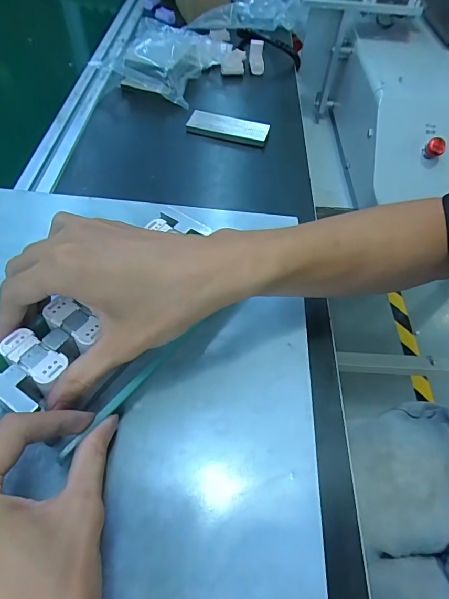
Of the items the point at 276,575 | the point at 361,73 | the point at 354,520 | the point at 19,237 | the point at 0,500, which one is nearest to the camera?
the point at 0,500

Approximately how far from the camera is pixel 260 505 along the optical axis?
241 millimetres

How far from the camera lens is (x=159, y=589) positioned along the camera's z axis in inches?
8.32

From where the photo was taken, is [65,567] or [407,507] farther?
[407,507]

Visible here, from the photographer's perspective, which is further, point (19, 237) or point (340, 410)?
point (19, 237)

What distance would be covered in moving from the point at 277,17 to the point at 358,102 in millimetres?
221

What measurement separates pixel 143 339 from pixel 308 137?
65.5 centimetres

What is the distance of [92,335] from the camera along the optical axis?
0.247 metres

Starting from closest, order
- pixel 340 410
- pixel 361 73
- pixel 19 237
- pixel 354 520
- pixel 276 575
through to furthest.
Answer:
pixel 276 575 < pixel 354 520 < pixel 340 410 < pixel 19 237 < pixel 361 73

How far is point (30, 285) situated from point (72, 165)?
314 mm

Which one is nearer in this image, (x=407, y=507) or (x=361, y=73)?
(x=407, y=507)

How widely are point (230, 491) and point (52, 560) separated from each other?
113mm

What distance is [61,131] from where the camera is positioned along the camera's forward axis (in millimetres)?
512

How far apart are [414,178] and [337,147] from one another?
251 millimetres

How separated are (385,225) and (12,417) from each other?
275 millimetres

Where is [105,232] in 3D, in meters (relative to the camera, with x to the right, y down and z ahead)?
(-0.067, -0.038, 0.222)

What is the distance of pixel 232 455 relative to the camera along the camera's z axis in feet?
0.841

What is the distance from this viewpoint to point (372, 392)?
1.080 meters

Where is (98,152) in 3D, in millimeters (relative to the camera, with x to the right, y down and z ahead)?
(-163, -189, 507)

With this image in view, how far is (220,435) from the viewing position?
0.262m

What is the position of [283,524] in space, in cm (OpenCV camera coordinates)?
(3.5, 13.5, 23.6)

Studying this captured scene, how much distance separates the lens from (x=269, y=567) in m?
0.222

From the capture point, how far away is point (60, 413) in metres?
0.214
